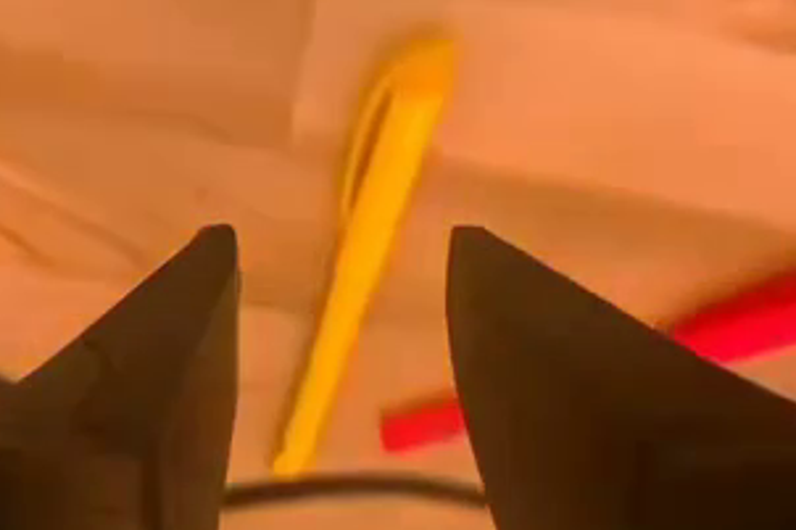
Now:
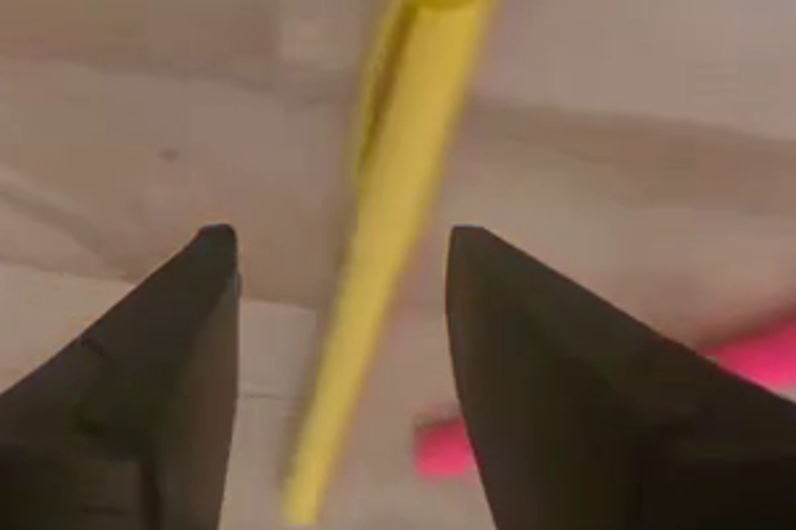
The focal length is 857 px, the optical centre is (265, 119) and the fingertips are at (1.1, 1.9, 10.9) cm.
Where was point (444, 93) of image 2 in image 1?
[411, 157]
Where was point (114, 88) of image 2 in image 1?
[165, 143]
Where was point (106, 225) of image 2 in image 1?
[148, 245]
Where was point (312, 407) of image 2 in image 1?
[299, 399]
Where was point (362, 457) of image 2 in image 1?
[338, 440]
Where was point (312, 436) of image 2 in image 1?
[299, 423]
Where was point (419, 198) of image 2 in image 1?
[390, 233]
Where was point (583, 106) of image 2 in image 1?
[510, 169]
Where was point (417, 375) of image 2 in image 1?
[382, 374]
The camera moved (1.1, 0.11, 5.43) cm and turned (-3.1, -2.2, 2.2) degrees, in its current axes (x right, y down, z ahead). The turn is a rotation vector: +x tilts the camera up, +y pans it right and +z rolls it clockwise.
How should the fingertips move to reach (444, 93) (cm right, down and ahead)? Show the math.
In image 1: (411, 157)
Lens distortion: small, but the parallax is too slight for a reliable depth
Depth ≈ 13.9 cm
Right of the camera = (x - centre x) · depth / focal length = (444 - 265) · 13.9 / 857 = 2.9 cm
Down from the camera = (y - centre y) · depth / focal length = (93 - 119) · 13.9 / 857 = -0.4 cm
Offset = (right, down, depth) - fingertips = (2.9, -0.4, 13.9) - (1.1, 1.9, 10.9) = (1.8, -2.3, 3.0) cm
Between the fingers? no
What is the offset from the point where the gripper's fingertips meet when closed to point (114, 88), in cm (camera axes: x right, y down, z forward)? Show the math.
In image 1: (165, 143)
Lens distortion: small
Corrected for the turn = (165, 143) rotated by (3.1, 2.2, -2.2) degrees = (198, 100)
Disparity in x = 198 - 114 = 84 px
Pixels from centre = 198 - 265 = -67 px
Depth = (focal length · move right - pixels from centre · move ahead) / disparity = (857 · 1.1 - (-67) · 5.43) / 84 = (942.7 - (-363.81)) / 84 = 1306.51 / 84 = 15.6 cm
Right of the camera = (x - centre x) · depth / focal length = (114 - 265) · 15.6 / 857 = -2.7 cm
Down from the camera = (y - centre y) · depth / focal length = (88 - 119) · 15.6 / 857 = -0.6 cm
Offset = (right, down, depth) - fingertips = (-2.7, -0.6, 15.6) - (1.1, 1.9, 10.9) = (-3.8, -2.5, 4.7) cm
Between the fingers? no
